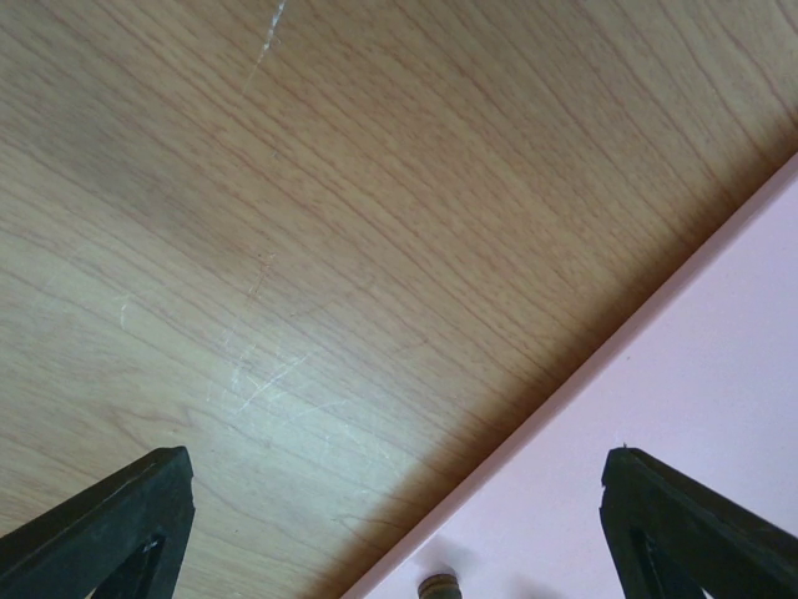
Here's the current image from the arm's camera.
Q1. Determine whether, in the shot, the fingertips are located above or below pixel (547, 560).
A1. above

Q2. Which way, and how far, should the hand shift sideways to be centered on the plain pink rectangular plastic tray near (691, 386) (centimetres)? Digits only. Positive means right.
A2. +11.1

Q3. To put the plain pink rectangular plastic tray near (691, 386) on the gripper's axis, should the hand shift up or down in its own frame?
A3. down

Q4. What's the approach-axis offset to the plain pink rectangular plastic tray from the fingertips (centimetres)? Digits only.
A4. 8.1

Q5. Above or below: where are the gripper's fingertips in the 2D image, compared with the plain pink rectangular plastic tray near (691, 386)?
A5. below

